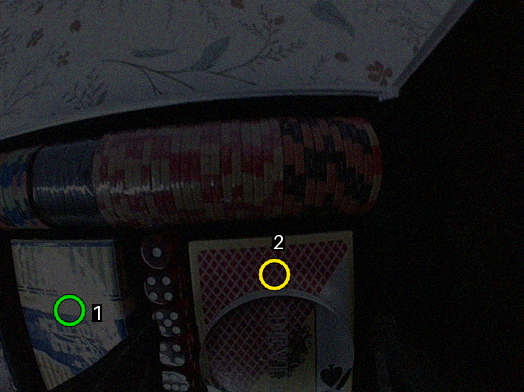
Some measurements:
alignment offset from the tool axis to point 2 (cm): right: 0.3, up: 1.6
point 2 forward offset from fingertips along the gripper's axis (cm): 1.8
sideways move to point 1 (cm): left: 8.8
